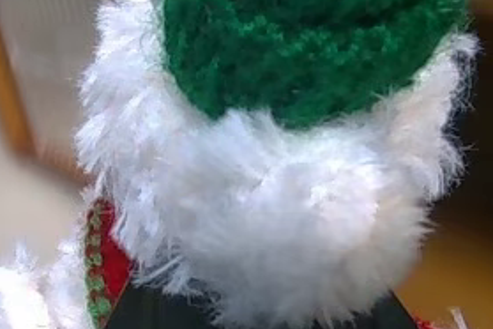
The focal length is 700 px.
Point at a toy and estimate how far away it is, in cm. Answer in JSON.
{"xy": [276, 80], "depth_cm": 6.8}
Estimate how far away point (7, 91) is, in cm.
43.6
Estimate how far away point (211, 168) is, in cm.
7.2
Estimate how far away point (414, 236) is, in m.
0.07
